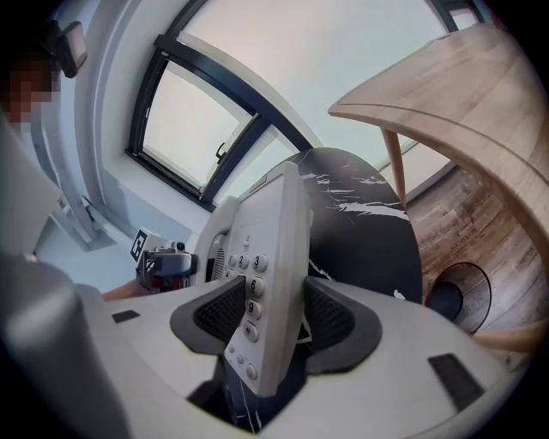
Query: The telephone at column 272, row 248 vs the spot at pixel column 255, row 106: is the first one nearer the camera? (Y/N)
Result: Y
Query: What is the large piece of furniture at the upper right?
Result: A wooden table
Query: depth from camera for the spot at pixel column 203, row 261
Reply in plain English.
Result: 143 mm or so.
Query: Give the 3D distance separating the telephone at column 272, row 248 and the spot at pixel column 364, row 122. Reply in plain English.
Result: Roughly 277 mm in a straight line.
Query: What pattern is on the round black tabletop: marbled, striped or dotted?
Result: Marbled
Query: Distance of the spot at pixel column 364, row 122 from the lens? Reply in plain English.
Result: That's 183 mm.
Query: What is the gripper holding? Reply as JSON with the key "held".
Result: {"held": "telephone"}
